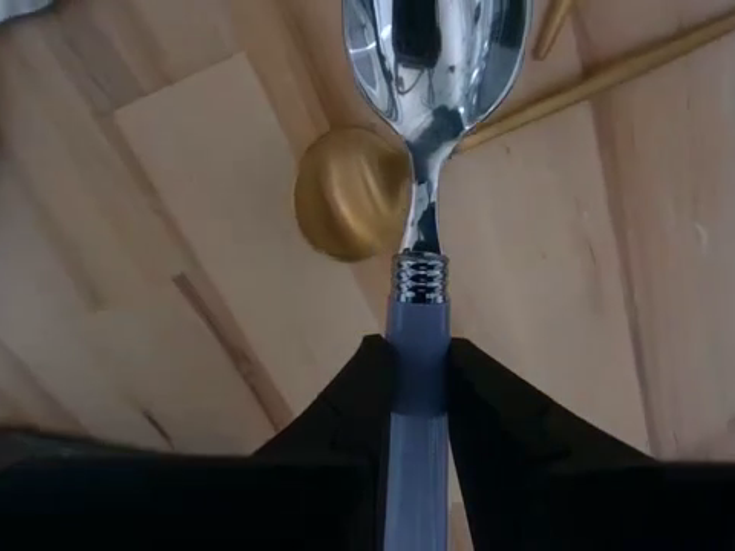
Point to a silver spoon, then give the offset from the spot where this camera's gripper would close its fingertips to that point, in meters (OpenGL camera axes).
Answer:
(434, 61), offset (-0.001, 0.059, 0.019)

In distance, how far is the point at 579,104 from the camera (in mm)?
159

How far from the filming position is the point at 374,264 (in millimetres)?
172

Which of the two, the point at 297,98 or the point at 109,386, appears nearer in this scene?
the point at 297,98

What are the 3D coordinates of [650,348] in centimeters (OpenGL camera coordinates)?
(12.1, -3.1, -20.8)

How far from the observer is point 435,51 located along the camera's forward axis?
0.293ft

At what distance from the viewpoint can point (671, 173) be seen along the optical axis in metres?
0.175

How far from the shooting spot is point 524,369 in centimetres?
20.2

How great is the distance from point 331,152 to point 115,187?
65 millimetres

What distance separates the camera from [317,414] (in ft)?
0.228

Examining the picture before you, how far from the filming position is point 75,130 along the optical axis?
14.1 centimetres

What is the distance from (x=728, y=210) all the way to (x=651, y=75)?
0.066 meters

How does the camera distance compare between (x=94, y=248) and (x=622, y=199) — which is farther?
(x=622, y=199)

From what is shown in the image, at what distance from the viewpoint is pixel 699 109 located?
16.6 cm

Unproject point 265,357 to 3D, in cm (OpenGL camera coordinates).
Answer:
(-3.7, -3.0, -18.1)

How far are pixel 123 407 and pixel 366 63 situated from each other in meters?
0.152

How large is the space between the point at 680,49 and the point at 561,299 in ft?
0.304

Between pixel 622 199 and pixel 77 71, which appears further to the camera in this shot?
pixel 622 199
